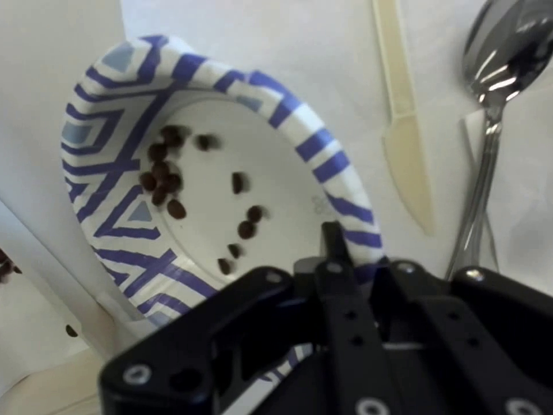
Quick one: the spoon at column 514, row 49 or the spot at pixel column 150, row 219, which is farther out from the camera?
spot at pixel column 150, row 219
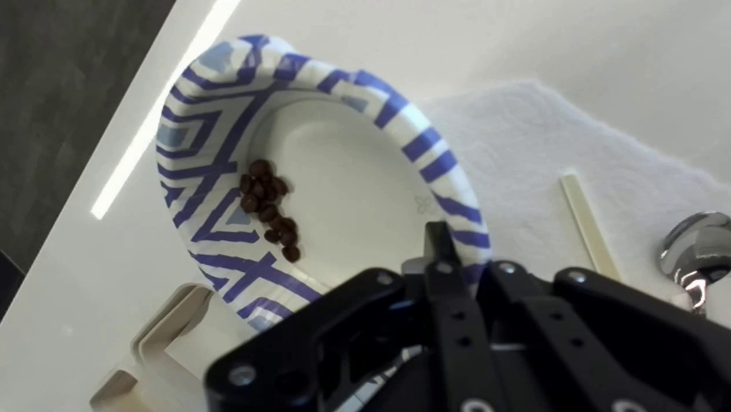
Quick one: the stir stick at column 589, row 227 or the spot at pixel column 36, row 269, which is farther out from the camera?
spot at pixel column 36, row 269
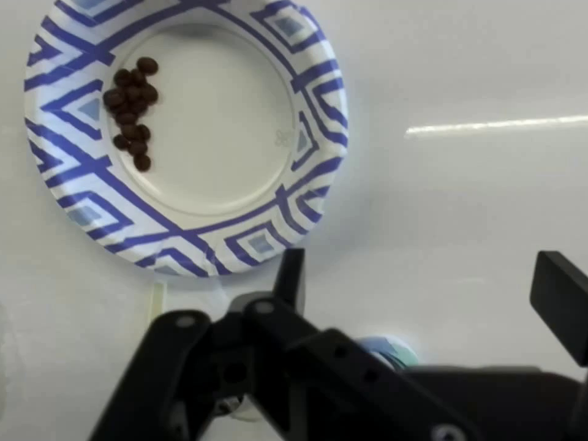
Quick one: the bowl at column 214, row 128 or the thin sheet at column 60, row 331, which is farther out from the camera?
thin sheet
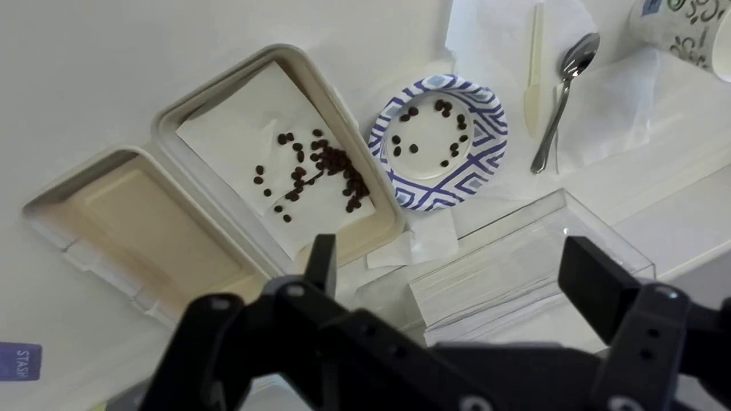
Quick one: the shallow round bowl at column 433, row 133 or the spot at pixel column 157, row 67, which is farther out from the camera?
shallow round bowl at column 433, row 133
